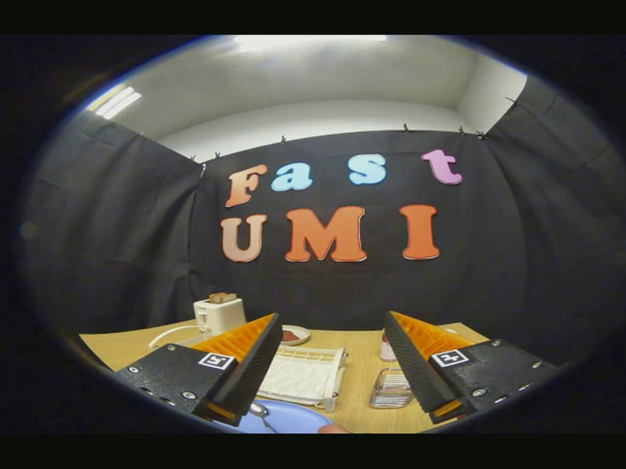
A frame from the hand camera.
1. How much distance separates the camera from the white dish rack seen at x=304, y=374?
399 mm
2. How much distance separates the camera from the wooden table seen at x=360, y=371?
425 mm
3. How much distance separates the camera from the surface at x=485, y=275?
631 mm
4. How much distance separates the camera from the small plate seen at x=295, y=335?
657 mm
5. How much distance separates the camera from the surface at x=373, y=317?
714 mm
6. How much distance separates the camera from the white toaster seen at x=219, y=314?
612 mm
